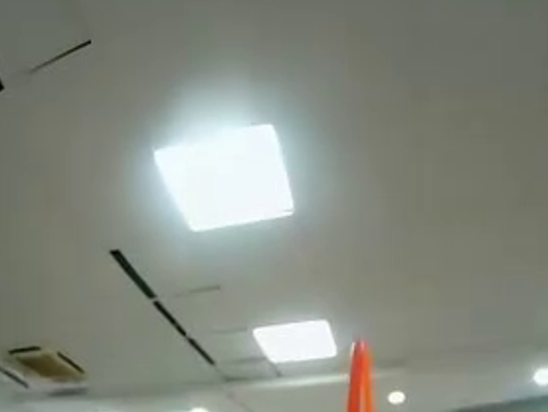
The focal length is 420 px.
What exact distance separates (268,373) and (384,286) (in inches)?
67.31

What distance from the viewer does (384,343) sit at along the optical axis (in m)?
3.342

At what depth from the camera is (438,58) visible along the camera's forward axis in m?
1.591

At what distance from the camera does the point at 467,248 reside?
8.002 feet

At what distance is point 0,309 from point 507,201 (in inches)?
151.29

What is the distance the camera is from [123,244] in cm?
247.8

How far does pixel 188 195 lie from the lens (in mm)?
2126

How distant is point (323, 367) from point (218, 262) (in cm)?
176.2

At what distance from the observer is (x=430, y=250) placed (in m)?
2.475

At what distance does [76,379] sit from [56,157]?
2988 millimetres

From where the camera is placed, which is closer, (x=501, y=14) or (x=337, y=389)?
(x=501, y=14)

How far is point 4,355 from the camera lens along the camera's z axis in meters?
3.539

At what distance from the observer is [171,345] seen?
11.162 feet

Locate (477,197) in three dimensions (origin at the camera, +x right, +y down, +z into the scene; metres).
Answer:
(1.102, -0.091, 2.128)

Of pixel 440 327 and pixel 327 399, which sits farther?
pixel 327 399

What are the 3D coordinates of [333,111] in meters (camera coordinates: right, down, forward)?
(0.246, -0.425, 1.834)

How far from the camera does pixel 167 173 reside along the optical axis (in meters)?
2.025

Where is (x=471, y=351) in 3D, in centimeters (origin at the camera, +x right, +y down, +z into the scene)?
(185.1, 131.7, 344.0)

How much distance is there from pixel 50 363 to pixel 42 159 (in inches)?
104.96

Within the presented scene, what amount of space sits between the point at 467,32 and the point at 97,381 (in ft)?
14.411

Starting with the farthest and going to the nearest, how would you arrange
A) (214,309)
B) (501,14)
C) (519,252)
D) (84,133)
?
1. (214,309)
2. (519,252)
3. (84,133)
4. (501,14)

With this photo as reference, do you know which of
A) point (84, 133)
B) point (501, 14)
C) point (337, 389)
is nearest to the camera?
point (501, 14)
